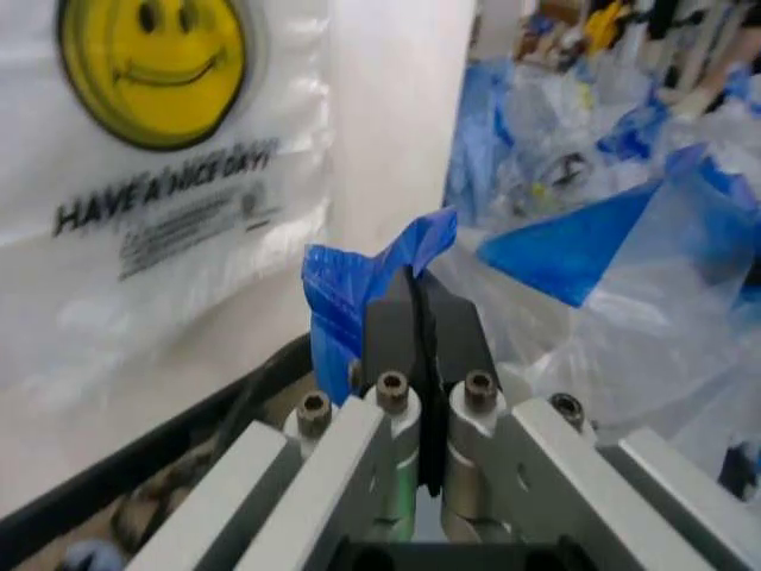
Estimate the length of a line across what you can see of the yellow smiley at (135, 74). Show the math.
Real span ≈ 14.7 cm
Edges: (68, 74), (243, 74)
Apparent span = 243 − 68 = 175 px
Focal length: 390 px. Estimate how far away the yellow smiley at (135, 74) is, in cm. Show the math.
Depth = focal length × real span / apparent span = 390 × 14.7 / 175 = 32.8 cm
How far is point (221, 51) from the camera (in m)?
0.35
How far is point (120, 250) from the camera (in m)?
0.31
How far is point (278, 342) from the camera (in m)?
0.58
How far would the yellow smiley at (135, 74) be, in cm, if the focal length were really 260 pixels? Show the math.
Depth = focal length × real span / apparent span = 260 × 14.7 / 175 = 21.8 cm
